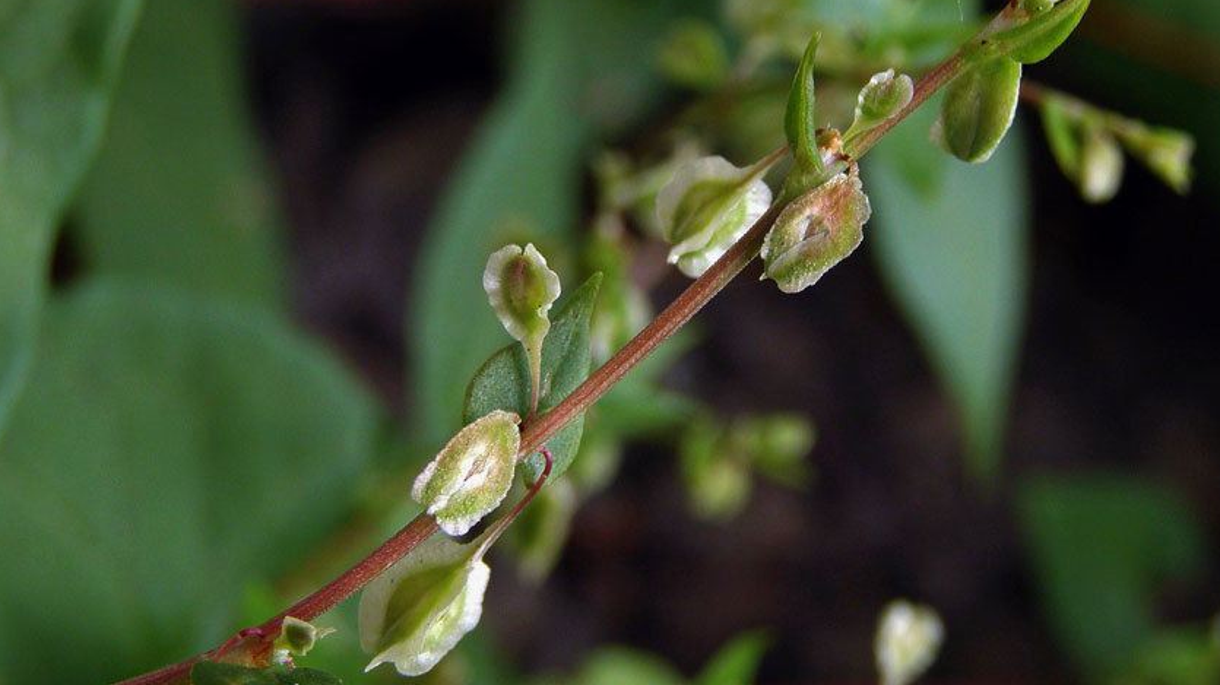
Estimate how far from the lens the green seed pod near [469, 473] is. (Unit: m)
0.113 m
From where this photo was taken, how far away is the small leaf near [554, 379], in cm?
12.2 cm
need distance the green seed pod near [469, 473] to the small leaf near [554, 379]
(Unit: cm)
1.1 cm
